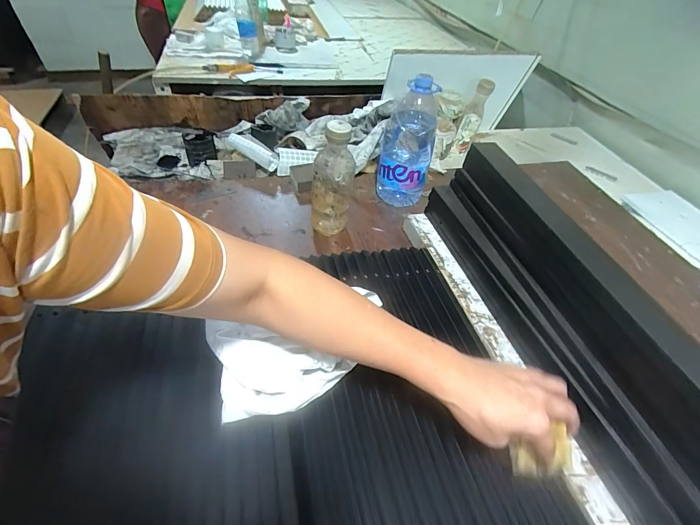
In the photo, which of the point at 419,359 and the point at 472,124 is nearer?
the point at 419,359

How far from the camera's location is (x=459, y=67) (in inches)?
31.42

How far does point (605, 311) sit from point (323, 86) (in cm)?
120.8

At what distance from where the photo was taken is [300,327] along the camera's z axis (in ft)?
1.038

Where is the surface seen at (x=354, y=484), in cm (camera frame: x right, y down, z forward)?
(0.5, 22.5, 34.5)

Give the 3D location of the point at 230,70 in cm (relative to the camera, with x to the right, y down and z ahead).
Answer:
(-40.9, -65.7, 116.6)

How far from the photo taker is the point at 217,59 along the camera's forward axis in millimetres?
1240

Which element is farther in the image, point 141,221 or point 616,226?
point 616,226

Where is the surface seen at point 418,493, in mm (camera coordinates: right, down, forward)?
(68, 231, 340)

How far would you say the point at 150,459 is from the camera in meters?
0.361

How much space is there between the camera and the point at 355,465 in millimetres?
353

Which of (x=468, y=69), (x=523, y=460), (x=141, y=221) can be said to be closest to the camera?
(x=141, y=221)

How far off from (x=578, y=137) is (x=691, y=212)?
1.244 feet

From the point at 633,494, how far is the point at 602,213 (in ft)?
2.038

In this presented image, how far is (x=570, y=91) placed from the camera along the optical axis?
42.10 inches

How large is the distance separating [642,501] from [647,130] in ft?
2.931

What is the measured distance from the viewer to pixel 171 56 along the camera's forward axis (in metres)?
1.310

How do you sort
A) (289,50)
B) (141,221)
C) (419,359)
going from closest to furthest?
(141,221) → (419,359) → (289,50)

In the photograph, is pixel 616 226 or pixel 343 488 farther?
pixel 616 226

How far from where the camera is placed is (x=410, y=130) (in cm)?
66.5

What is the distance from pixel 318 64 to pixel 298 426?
1252 mm

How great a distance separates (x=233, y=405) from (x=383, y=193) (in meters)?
0.537

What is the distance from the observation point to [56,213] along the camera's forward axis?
0.177m
